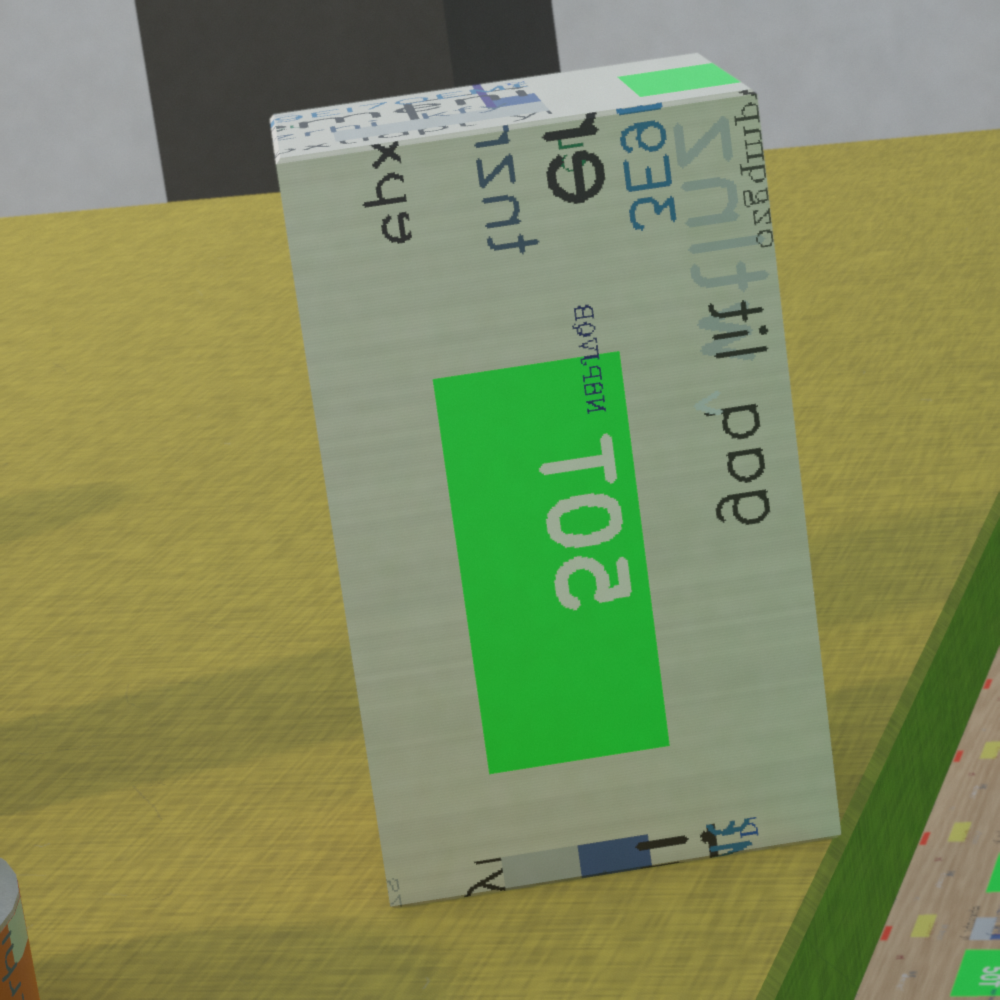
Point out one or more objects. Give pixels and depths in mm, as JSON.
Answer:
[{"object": "box", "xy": [561, 473], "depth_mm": 521}]

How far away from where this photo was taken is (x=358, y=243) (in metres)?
0.51

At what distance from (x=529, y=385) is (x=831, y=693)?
131 mm

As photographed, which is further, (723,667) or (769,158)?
(769,158)

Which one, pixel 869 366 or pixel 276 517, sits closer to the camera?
pixel 276 517

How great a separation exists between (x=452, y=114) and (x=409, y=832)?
0.406 feet

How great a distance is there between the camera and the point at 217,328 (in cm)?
108.3

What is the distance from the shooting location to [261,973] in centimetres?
51.8

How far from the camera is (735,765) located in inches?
21.11

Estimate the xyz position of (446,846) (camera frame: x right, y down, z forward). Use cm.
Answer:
(-0.9, 6.0, 53.5)

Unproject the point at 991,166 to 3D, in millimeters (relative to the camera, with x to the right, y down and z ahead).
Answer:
(190, -129, 1192)

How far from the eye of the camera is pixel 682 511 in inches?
20.64

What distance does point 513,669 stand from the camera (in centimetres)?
52.8

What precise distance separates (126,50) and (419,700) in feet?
9.63

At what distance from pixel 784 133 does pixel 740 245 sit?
3142 mm

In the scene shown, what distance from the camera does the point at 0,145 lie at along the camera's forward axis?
11.071 ft

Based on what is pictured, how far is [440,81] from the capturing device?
1882mm

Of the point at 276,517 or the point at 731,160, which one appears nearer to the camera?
the point at 731,160
